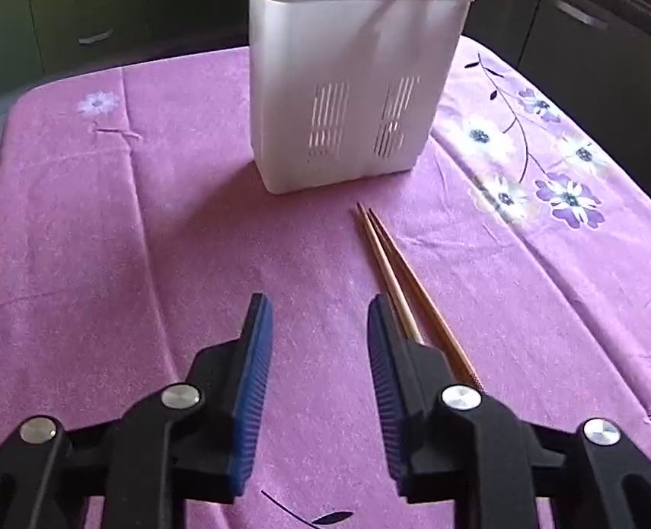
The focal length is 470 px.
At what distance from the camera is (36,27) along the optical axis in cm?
129.2

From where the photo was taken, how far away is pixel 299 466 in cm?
23.4

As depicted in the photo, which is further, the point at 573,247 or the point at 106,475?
the point at 573,247

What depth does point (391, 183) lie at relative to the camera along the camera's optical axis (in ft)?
1.224

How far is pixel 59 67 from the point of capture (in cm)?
147.5

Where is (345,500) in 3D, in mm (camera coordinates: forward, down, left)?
(225, 125, -11)

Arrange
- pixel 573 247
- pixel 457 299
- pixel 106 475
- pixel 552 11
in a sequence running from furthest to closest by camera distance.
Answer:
pixel 552 11
pixel 573 247
pixel 457 299
pixel 106 475

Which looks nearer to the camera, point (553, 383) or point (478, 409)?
point (478, 409)

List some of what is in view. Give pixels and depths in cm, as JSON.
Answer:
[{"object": "pink tablecloth", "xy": [142, 228], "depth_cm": 31.7}, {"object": "holder", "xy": [359, 75], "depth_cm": 28.2}]

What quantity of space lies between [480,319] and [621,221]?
0.669 ft

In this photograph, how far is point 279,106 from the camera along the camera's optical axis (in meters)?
0.283

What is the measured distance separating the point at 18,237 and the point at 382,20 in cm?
29.7

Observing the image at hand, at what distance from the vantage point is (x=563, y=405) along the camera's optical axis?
0.266 metres

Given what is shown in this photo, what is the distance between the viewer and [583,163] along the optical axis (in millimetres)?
425

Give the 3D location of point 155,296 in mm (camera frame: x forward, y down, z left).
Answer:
(285, 22, 108)

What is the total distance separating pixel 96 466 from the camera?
0.069 meters

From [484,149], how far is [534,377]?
229 mm
